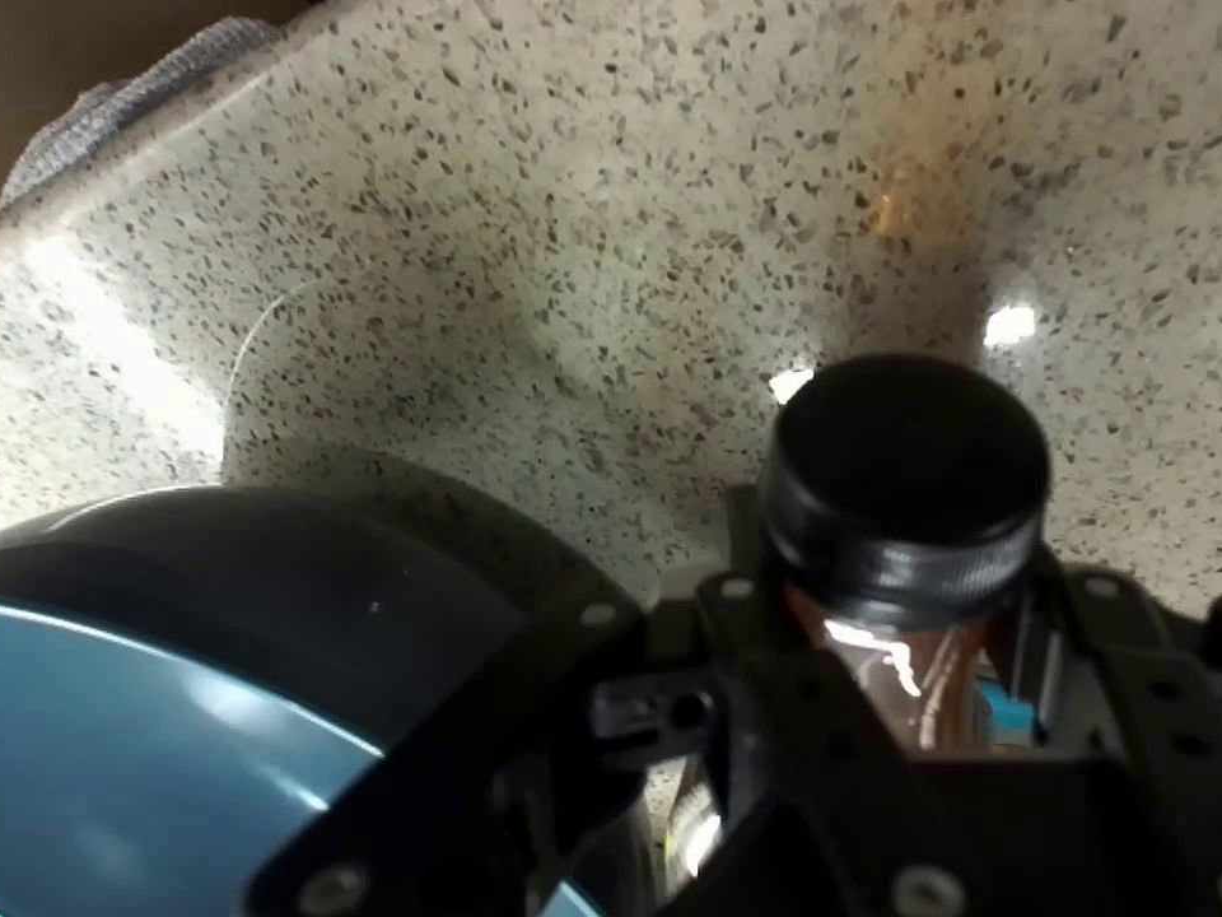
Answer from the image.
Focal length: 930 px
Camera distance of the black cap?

Roughly 5.1 inches

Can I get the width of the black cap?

Roughly 1.5 inches

